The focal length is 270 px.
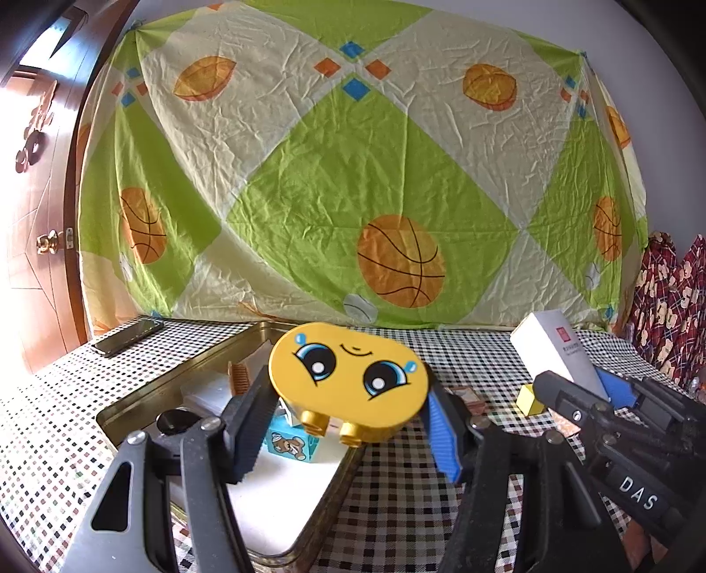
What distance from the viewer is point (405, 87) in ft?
1.161

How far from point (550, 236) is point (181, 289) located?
74.3 centimetres

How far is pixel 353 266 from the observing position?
1.454ft

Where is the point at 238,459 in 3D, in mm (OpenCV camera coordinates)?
(-32, 47, 67)

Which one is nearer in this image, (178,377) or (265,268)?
(178,377)

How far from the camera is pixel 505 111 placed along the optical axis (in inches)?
14.00

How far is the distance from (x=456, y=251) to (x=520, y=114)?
33.6cm

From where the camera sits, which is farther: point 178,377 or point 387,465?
point 178,377

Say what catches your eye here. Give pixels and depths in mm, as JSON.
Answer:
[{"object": "yellow cartoon-face toy", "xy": [349, 379], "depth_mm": 97}, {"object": "brown comb", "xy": [238, 377], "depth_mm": 245}, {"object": "blue bear-print block", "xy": [291, 445], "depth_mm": 191}, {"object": "gold metal tray", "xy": [133, 399], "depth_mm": 179}]

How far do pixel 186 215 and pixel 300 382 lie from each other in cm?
47.6

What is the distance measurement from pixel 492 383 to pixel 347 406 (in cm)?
30.8

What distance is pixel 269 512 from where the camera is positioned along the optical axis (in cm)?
13.8

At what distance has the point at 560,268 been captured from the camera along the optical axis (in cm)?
43.3

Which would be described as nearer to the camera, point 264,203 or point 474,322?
point 264,203

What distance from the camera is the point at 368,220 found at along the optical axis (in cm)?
42.2

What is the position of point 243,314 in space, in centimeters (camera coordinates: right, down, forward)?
(-19.6, 2.5, 49.4)

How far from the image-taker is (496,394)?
0.289 m

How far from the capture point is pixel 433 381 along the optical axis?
0.099m
